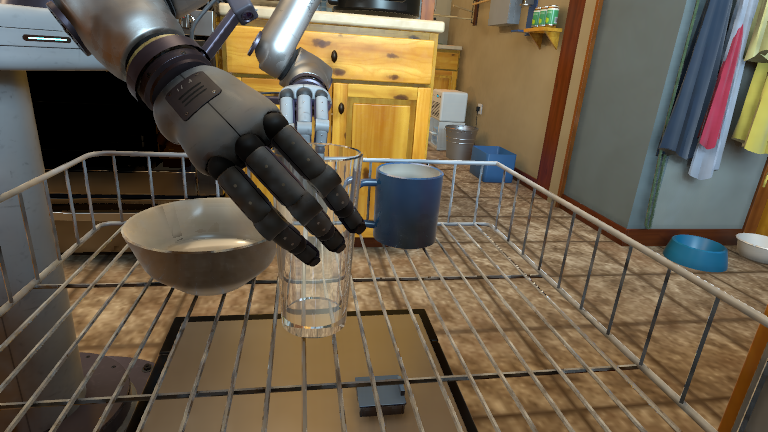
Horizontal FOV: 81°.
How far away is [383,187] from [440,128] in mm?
3590

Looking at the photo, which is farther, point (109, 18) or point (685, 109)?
point (685, 109)

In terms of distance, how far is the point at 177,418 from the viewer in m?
0.766

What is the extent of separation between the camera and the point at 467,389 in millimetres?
1152

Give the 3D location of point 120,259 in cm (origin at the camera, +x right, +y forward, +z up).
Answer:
(-98.6, 169.8, -16.3)

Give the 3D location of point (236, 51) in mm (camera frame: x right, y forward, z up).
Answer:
(-496, 1526, 553)

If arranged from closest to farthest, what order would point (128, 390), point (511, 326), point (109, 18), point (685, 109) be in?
1. point (109, 18)
2. point (128, 390)
3. point (511, 326)
4. point (685, 109)

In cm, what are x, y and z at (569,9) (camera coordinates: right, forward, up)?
(105.6, 258.2, 117.5)

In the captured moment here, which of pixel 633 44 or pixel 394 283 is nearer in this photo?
pixel 394 283

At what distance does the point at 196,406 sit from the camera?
0.792 metres

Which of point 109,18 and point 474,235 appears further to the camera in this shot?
point 474,235

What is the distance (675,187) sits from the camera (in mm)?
2112

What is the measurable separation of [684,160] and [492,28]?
6.871 feet

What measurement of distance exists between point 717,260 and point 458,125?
7.649 ft

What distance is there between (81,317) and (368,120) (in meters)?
1.113

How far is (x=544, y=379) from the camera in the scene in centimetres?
120.8

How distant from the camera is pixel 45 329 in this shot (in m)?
0.743

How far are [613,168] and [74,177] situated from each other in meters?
2.285

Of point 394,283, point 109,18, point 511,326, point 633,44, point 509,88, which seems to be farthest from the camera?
point 509,88

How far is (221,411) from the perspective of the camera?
0.786 m

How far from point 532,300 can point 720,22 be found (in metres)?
1.364

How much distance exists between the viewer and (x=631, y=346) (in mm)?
1380

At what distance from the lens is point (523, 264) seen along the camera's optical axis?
1894 mm
